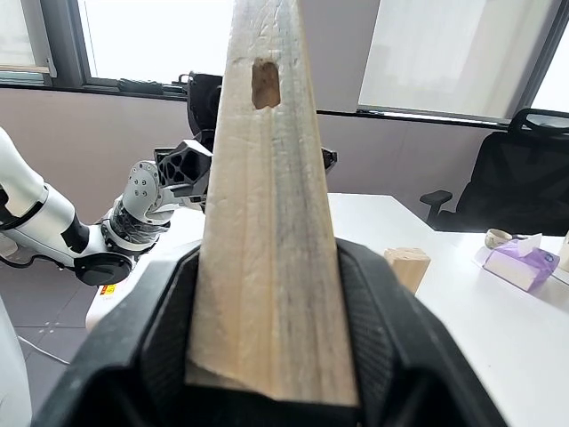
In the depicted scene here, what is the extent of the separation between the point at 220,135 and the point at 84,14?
1.536m

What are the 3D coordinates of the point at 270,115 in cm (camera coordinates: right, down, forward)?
(-0.3, -4.1, 9.7)

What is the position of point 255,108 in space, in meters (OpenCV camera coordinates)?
(-0.009, -0.044, 0.099)

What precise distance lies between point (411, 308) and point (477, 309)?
1.899 ft

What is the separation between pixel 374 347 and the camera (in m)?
0.059

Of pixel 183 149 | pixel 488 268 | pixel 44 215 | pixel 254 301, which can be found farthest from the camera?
pixel 488 268

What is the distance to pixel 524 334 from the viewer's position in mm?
461

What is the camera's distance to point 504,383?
37.9cm

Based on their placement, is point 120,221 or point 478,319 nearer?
point 120,221

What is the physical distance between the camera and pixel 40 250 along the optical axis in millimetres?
303

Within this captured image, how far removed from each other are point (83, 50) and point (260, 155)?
1.536 meters

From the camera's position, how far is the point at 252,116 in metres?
0.098

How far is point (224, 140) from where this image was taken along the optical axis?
9.7 centimetres

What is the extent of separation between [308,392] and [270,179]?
0.061m

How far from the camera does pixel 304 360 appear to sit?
67 millimetres

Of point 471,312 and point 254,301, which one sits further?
point 471,312

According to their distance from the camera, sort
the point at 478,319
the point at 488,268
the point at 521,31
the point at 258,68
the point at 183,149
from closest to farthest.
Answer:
the point at 258,68, the point at 183,149, the point at 478,319, the point at 488,268, the point at 521,31

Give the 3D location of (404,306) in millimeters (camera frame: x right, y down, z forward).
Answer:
(28, 17, 61)

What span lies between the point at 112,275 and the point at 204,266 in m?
0.342

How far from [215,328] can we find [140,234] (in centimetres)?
30.3

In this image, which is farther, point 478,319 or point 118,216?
point 478,319

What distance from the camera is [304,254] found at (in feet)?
0.258

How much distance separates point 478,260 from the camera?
2.138 ft
